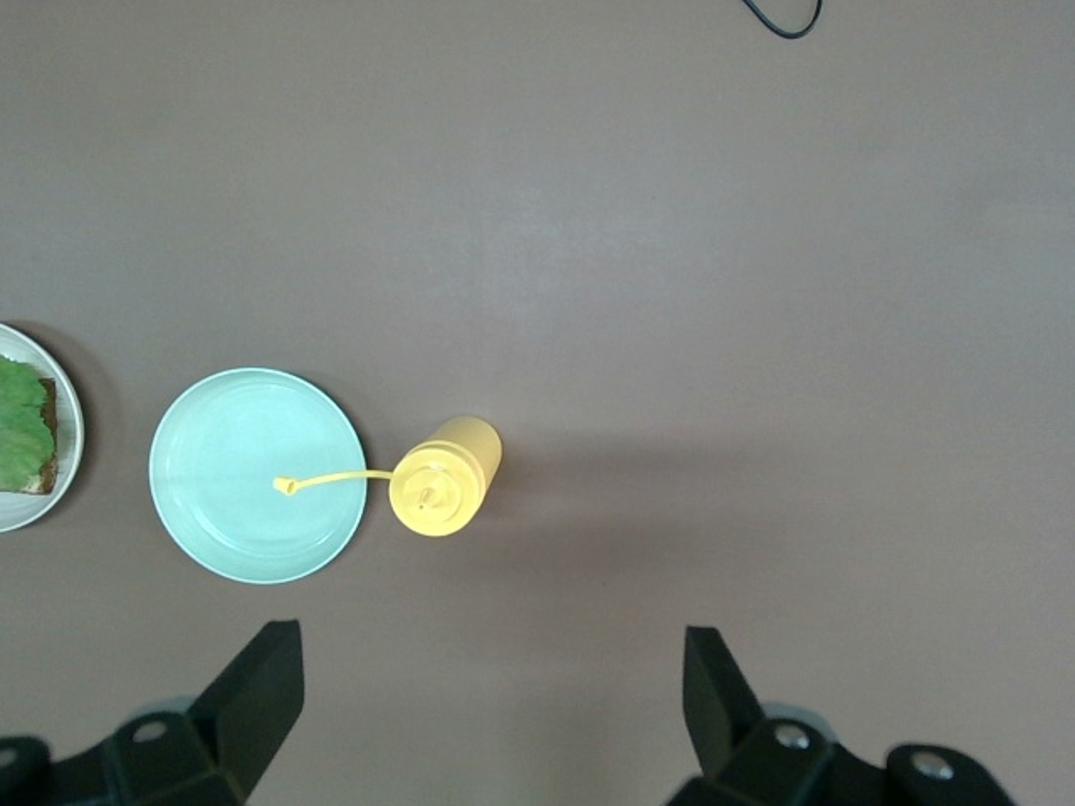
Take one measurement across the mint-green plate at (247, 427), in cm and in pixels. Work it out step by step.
True span ≈ 19.7 cm
Edge pixels: (257, 368), (257, 583)
Span in the image = 583 - 368 = 215 px
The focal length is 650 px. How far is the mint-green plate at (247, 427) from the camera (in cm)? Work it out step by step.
Distance from the camera = focal length · true span / span in the image = 650 · 19.7 / 215 = 59.6 cm
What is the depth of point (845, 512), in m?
0.60
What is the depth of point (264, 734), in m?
0.13
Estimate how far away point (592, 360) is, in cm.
58.7
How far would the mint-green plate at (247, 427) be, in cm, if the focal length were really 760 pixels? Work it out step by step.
Distance from the camera = focal length · true span / span in the image = 760 · 19.7 / 215 = 69.6 cm
